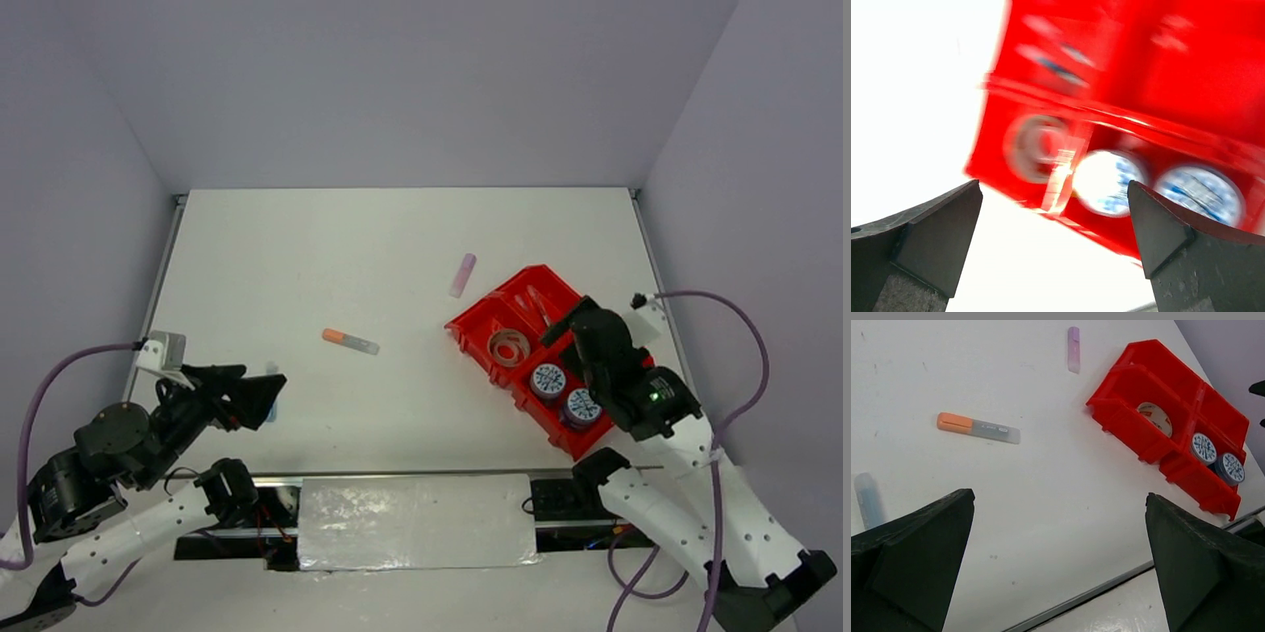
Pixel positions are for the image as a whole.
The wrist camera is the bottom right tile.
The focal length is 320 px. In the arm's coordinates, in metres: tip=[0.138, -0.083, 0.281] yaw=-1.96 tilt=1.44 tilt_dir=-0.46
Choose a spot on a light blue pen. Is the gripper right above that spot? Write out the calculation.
Light blue pen: at (869, 500)
Where the gripper would land: (951, 587)
Gap right in the picture ≈ -0.107 m
Gap up in the picture ≈ 0.078 m
Picture right, in the arm's axes = (cos(yaw), sin(yaw)) = (cos(-1.96), sin(-1.96)) = (-0.379, -0.925)
Picture up, in the arm's axes = (-sin(yaw), cos(yaw)) = (0.925, -0.379)
Move = gap right · picture right + gap up · picture up = -0.107 · (-0.379, -0.925) + 0.078 · (0.925, -0.379) = (0.113, 0.069) m
Goal = tip + move = (0.138, -0.083) + (0.113, 0.069) = (0.251, -0.014) m
Distance to move = √(0.113² + 0.069²) = 0.132 m
Lined up (within 0.02 m)? 0.132 ≥ 0.02, so no
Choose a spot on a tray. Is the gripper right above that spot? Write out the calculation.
Tray: at (1123, 411)
Where the gripper would land: (951, 587)
Gap right in the picture ≈ 0.212 m
Gap up in the picture ≈ 0.287 m
Picture right, in the arm's axes = (cos(yaw), sin(yaw)) = (cos(-1.96), sin(-1.96)) = (-0.379, -0.925)
Picture up, in the arm's axes = (-sin(yaw), cos(yaw)) = (0.925, -0.379)
Move = gap right · picture right + gap up · picture up = 0.212 · (-0.379, -0.925) + 0.287 · (0.925, -0.379) = (0.185, -0.305) m
Goal = tip + move = (0.138, -0.083) + (0.185, -0.305) = (0.323, -0.388) m
Distance to move = √(0.185² + (-0.305)²) = 0.357 m
Lined up (within 0.02 m)? 0.357 ≥ 0.02, so no
